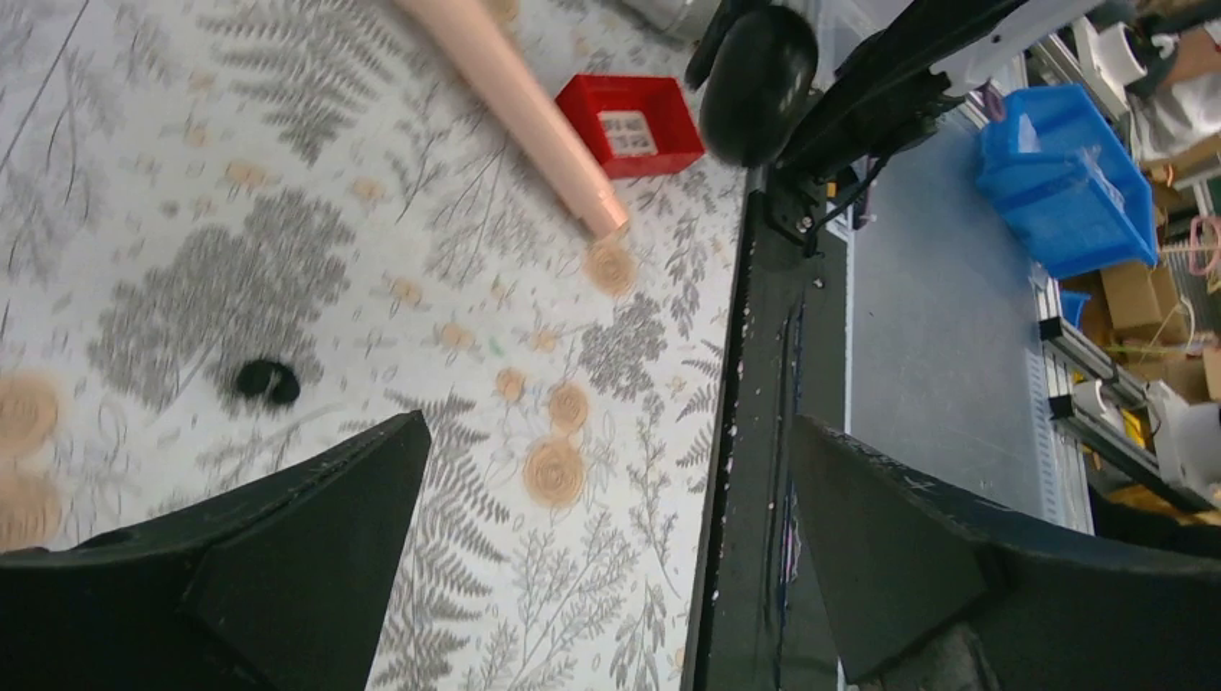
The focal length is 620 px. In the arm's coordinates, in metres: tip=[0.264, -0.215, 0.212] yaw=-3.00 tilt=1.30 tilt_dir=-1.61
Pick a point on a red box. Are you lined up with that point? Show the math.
Red box: pixel (604, 101)
Going straight down, the gripper lands at: (396, 514)
Gap right in the picture: about 0.108 m
Gap up in the picture: about 0.301 m
Picture right, in the arm's axes = (cos(yaw), sin(yaw)) = (cos(-3.00), sin(-3.00)) = (-0.990, -0.141)
Picture up, in the arm's axes = (-sin(yaw), cos(yaw)) = (0.141, -0.990)
Move = gap right * picture right + gap up * picture up = 0.108 * (-0.990, -0.141) + 0.301 * (0.141, -0.990) = (-0.064, -0.313) m
New position = tip + move = (0.264, -0.215) + (-0.064, -0.313) = (0.200, -0.528) m
Length of the move = sqrt((-0.064)^2 + (-0.313)^2) = 0.319 m
Lined up (within 0.02 m)? 0.319 >= 0.02, so no
